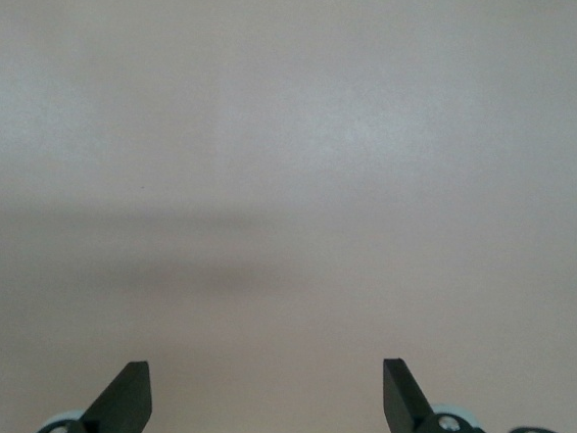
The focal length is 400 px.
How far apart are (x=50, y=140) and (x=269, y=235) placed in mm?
362

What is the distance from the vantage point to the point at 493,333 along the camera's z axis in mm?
636

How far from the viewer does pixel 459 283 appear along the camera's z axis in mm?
625

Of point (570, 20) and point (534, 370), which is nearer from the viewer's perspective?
point (570, 20)

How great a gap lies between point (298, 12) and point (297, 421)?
0.647 meters

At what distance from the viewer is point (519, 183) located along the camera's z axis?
60.4 cm

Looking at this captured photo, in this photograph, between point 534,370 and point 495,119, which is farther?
point 534,370

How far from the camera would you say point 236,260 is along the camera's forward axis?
0.623 m

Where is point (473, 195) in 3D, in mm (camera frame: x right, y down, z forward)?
(287, -32, 607)

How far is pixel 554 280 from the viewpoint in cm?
62.3

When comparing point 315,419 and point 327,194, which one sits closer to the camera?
point 327,194

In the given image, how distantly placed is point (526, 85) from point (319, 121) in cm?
31.6

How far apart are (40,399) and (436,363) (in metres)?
0.661

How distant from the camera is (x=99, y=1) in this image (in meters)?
0.575

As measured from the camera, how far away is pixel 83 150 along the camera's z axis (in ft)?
1.978

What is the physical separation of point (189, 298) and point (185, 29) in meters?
0.409

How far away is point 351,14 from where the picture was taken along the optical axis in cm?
57.5

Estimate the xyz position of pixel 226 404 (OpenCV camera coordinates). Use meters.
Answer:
(-0.104, 0.315, 0.656)

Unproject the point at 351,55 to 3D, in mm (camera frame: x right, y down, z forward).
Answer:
(93, -237, 582)

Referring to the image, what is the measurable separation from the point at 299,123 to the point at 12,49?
0.436 metres

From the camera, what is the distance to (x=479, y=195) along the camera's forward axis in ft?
1.991
